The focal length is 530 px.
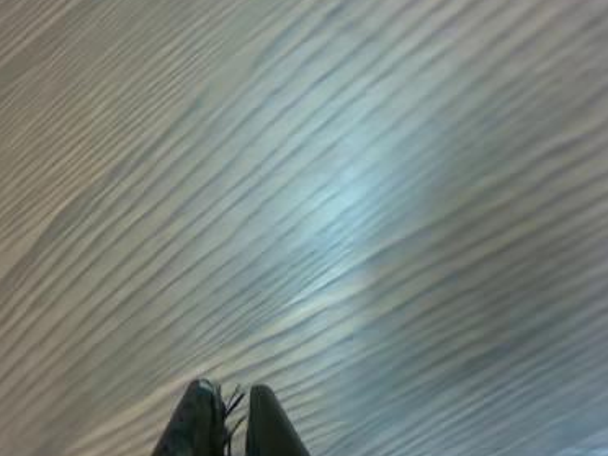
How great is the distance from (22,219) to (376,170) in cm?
21.4

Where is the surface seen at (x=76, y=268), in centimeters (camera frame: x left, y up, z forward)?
(13.6, -2.5, 30.5)

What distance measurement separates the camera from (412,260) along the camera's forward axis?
0.27 metres

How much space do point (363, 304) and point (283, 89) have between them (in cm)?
11.9

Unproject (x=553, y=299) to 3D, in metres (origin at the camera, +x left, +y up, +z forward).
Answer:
(-0.116, -0.033, 0.263)

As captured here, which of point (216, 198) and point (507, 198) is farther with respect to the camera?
point (216, 198)

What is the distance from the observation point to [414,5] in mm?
265

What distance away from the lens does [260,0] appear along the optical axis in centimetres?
27.7

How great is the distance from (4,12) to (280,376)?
10.76 inches

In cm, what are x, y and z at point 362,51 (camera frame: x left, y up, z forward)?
(-2.9, 8.9, 27.0)

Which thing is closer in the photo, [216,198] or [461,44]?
[461,44]

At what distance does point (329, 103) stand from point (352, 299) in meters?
0.10

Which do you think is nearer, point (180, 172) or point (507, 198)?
point (507, 198)

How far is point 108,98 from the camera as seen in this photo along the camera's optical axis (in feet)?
0.97

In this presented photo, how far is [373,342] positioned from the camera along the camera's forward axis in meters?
0.28

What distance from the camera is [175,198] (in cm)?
29.1

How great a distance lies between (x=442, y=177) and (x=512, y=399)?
112mm

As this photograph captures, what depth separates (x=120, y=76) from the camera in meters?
0.29

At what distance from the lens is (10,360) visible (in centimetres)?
31.6

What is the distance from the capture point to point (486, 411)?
0.27 metres

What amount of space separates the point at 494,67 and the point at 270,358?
0.18 meters
